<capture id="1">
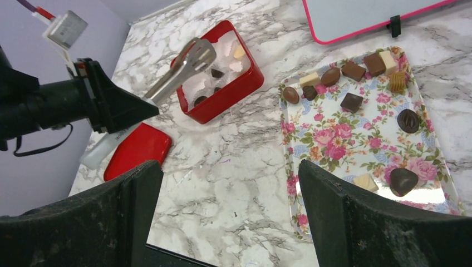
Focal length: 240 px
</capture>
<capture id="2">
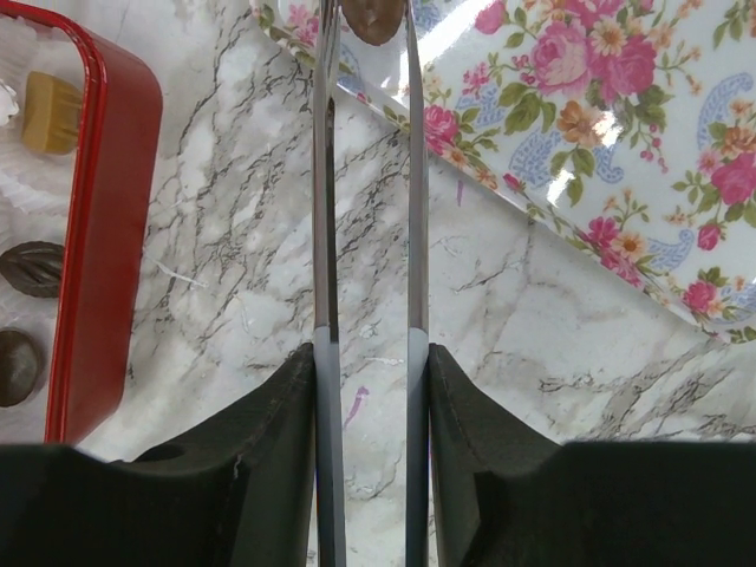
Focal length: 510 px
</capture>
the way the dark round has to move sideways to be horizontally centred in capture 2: right.
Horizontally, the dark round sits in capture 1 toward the right.
